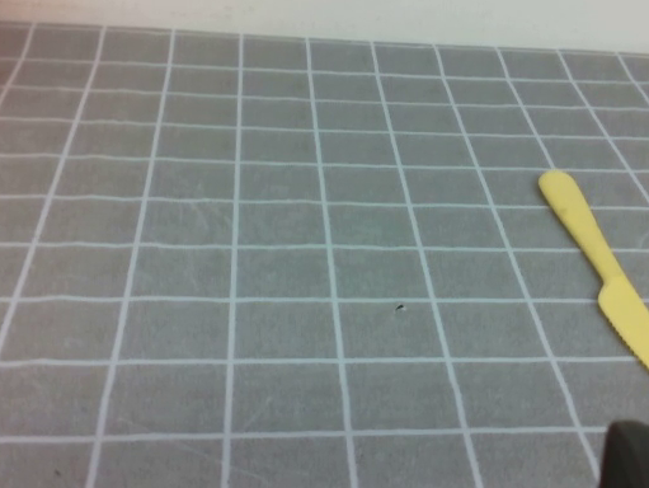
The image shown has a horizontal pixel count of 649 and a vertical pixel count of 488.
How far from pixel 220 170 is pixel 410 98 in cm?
16.8

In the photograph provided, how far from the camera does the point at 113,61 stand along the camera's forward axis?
561mm

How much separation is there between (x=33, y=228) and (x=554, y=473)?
0.29 m

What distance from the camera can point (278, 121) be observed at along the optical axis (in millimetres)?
522

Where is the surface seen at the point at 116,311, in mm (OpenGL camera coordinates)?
(-100, -33, -374)

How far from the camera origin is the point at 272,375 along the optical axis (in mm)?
353

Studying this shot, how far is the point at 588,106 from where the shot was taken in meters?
0.58

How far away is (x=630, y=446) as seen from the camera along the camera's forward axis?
0.10 metres

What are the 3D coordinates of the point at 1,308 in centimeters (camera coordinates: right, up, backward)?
(-15.1, -3.0, -36.9)

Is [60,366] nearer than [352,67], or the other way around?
[60,366]

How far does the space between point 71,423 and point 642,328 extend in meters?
0.28

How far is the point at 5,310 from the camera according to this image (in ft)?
1.21

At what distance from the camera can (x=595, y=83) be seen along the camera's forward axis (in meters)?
0.61

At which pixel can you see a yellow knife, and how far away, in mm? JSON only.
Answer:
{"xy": [621, 291], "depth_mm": 414}

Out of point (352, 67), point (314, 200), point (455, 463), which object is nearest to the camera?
point (455, 463)

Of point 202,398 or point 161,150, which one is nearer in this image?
point 202,398

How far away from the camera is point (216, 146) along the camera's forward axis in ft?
1.61

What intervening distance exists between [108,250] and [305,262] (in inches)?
4.03
